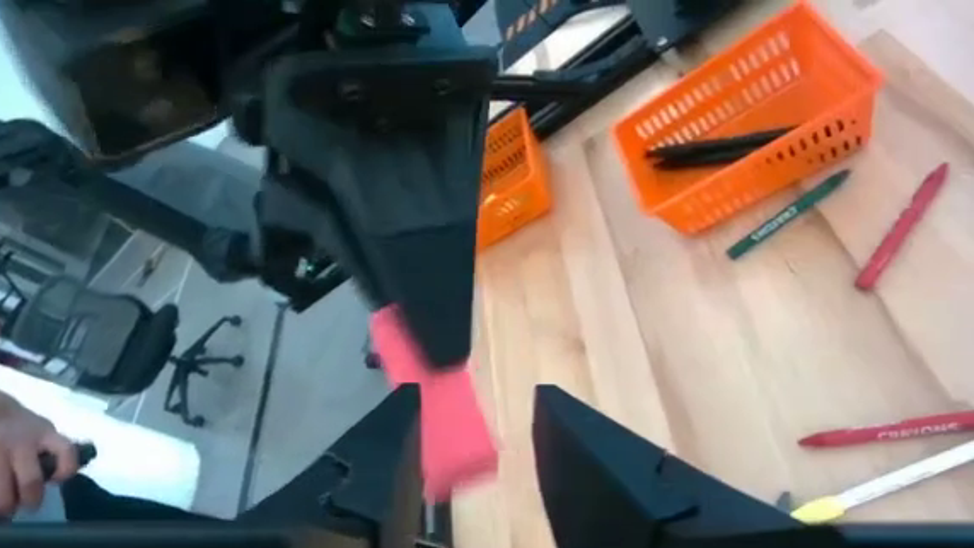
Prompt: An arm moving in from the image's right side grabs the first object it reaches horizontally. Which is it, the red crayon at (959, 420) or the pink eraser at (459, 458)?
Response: the red crayon

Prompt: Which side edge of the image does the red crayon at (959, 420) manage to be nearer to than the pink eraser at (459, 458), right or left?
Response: right

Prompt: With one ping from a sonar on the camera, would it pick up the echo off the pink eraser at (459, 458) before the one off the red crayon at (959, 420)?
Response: yes

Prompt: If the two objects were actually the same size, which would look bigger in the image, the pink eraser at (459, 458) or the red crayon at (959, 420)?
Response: the pink eraser

